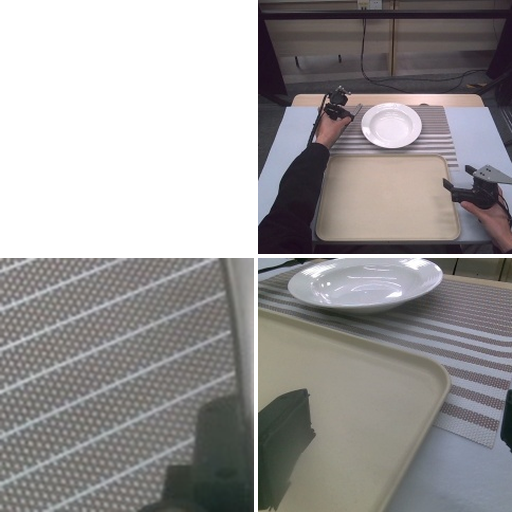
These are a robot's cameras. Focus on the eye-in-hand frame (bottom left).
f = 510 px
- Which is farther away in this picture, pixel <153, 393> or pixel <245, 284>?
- My answer is pixel <153, 393>.
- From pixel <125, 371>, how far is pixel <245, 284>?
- About 64 mm, straight-line.
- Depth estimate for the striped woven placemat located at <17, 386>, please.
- I'd estimate 156 mm.
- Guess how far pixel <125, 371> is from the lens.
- Depth: 154 mm.
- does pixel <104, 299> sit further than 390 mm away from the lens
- nope
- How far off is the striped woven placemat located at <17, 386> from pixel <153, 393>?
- Roughly 39 mm in a straight line.
